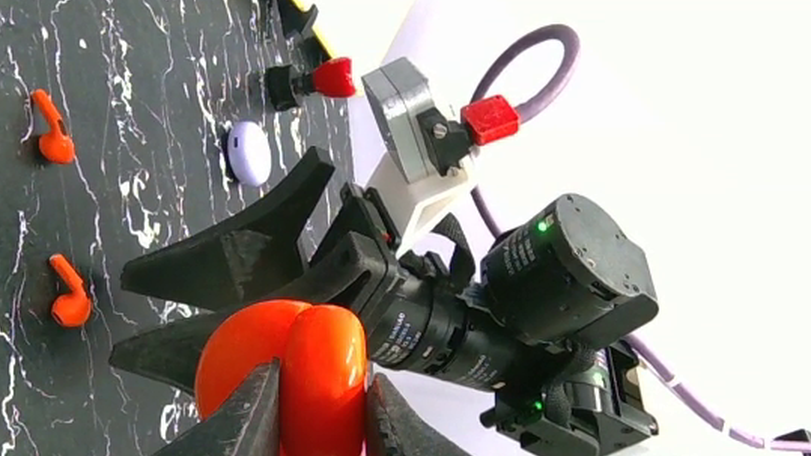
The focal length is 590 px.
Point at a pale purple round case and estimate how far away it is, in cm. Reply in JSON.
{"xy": [249, 152], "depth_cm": 44.1}
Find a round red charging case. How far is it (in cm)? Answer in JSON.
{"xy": [295, 390], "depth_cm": 13.3}
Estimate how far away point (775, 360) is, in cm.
75.0
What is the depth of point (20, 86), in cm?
25.3
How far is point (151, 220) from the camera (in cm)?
34.2
